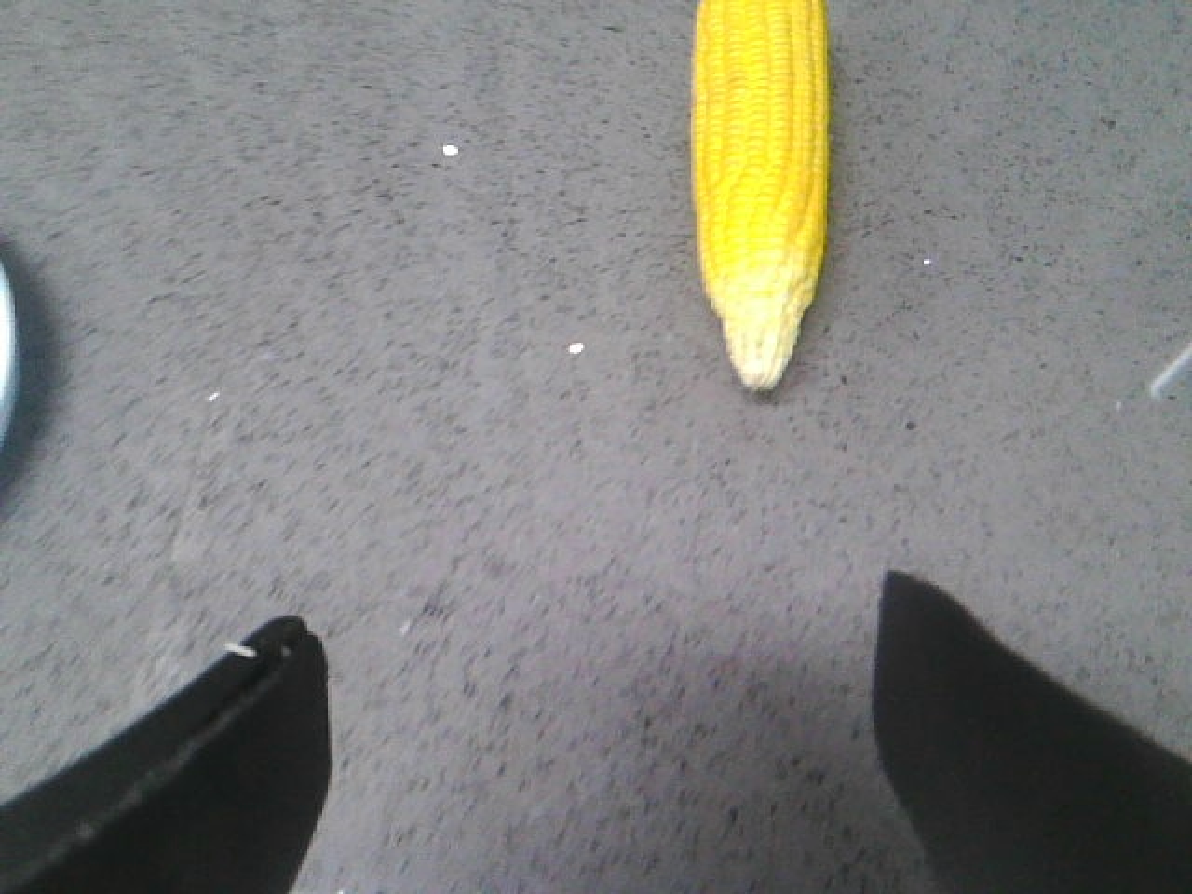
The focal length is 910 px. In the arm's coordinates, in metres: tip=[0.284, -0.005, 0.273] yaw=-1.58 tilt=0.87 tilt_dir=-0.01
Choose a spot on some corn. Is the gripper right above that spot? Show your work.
Corn: pixel (760, 177)
Going straight down, the gripper lands at: (610, 824)
Offset right in the image ≈ 0.053 m
Offset up in the image ≈ 0.191 m
Image right, in the arm's axes = (cos(yaw), sin(yaw)) = (cos(-1.58), sin(-1.58)) = (-0.009, -1.000)
Image up, in the arm's axes = (-sin(yaw), cos(yaw)) = (1.000, -0.009)
Move = offset right × image right + offset up × image up = 0.053 × (-0.009, -1.000) + 0.191 × (1.000, -0.009) = (0.191, -0.055) m
New position = tip + move = (0.284, -0.005) + (0.191, -0.055) = (0.475, -0.060) m
Distance to move = √(0.191² + (-0.055)²) = 0.199 m
Lined up (within 0.02 m)? 0.199 ≥ 0.02, so no
